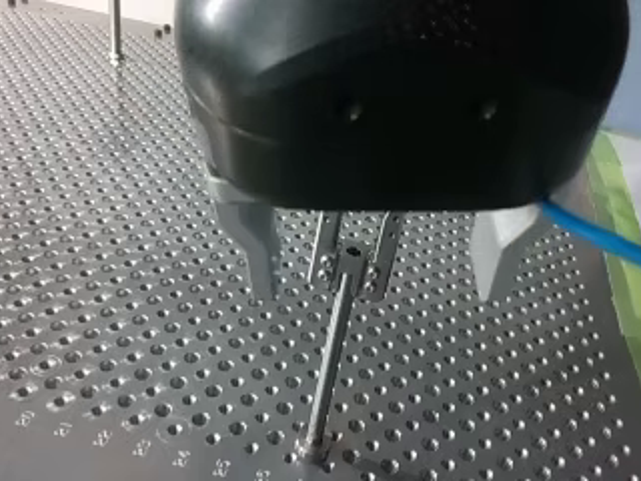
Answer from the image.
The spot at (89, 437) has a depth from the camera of 296 mm.
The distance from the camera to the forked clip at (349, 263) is 240 mm.
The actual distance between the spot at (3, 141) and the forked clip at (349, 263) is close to 414 mm.
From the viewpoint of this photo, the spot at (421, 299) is 426 mm away.
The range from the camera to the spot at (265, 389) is 337 mm.
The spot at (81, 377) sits 331 mm from the camera.
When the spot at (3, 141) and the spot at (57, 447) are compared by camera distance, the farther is the spot at (3, 141).
